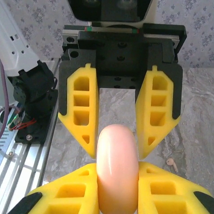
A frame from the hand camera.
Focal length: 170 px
The forward offset of the tiny white earbud at column 171, row 164 from the gripper's fingertips along the gripper's pointing direction is 8.9 in.
The left/right displacement of the tiny white earbud at column 171, row 164 relative to the tool tip is 5.0 in right.
